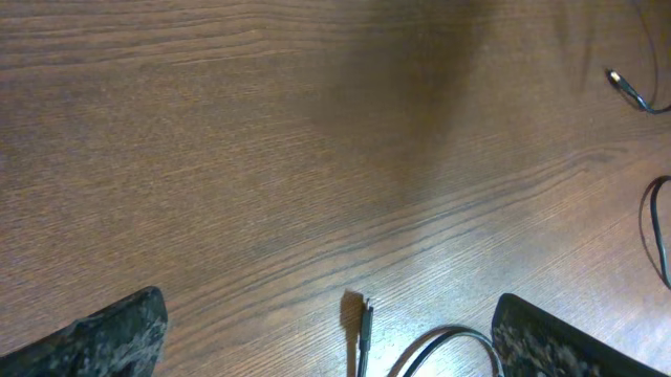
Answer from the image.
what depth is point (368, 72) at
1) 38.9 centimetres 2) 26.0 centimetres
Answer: 2
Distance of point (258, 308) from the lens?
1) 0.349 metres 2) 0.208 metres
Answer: 2
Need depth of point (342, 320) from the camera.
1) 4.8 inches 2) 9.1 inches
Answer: 2
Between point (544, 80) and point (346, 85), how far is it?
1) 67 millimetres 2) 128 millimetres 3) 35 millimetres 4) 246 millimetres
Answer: 4
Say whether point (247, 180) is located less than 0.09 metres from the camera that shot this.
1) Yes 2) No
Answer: 2
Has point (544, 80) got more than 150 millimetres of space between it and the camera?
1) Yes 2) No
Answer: 1
